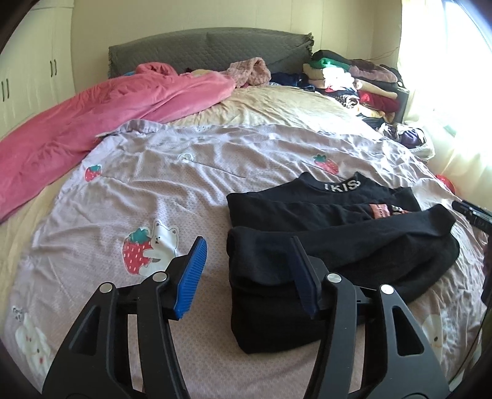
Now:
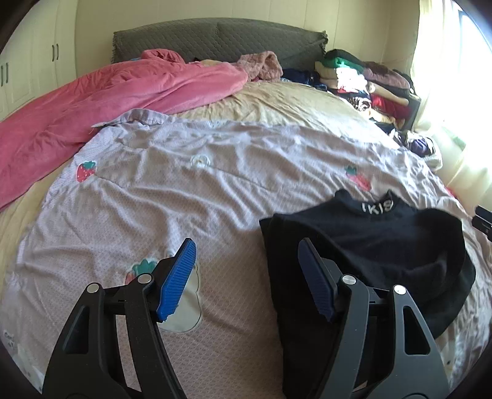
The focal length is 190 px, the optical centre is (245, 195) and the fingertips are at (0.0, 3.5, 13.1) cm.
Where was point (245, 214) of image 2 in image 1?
[217, 194]
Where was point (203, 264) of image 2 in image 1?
[181, 229]
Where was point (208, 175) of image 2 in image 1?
[190, 167]
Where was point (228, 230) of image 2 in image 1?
[203, 206]
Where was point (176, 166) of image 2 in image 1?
[166, 163]
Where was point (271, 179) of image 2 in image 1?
[242, 168]
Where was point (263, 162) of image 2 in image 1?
[237, 155]
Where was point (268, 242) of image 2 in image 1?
[231, 212]
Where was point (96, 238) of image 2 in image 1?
[102, 218]
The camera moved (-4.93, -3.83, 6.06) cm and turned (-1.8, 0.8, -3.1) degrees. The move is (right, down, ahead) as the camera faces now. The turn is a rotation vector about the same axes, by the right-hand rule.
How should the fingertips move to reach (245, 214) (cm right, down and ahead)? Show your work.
In image 1: (217, 194)
Lens distortion: small
With the camera's turn undone = (217, 194) rotated by (1.8, -0.8, 3.1) degrees = (215, 186)
Shift in x = 215 - 245 = -30 px
Pixels from centre = 215 - 245 = -30 px
Depth = (focal length * move right - pixels from centre * move ahead) / shift = (190 * (-4.93) - (-30) * 6.06) / (-30) = (-936.7 - (-181.8)) / (-30) = -754.9 / (-30) = 25.2 cm
Right of the camera ~ -0.1 cm
Down from the camera ~ 2.4 cm
From the fingertips = (right, down, depth) - fingertips = (-0.1, 2.4, 25.2) - (0.0, 3.5, 13.1) = (-0.1, -1.1, 12.1) cm
Between the fingers? no
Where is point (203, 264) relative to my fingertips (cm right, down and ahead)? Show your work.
In image 1: (181, 229)
Lens distortion: small
With the camera's turn undone = (181, 229) rotated by (1.8, -0.8, 3.1) degrees = (177, 219)
Shift in y = 219 - 264 = -45 px
Pixels from centre = 219 - 195 = 24 px
Depth = (focal length * move down - pixels from centre * move ahead) / shift = (190 * (-3.83) - 24 * 6.06) / (-45) = (-727.7 - 145.44) / (-45) = -873.14 / (-45) = 19.4 cm
Right of the camera ~ -4.6 cm
Down from the camera ~ 7.5 cm
From the fingertips = (right, down, depth) - fingertips = (-4.6, 7.5, 19.4) - (0.0, 3.5, 13.1) = (-4.6, 4.0, 6.3) cm
Between the fingers? no
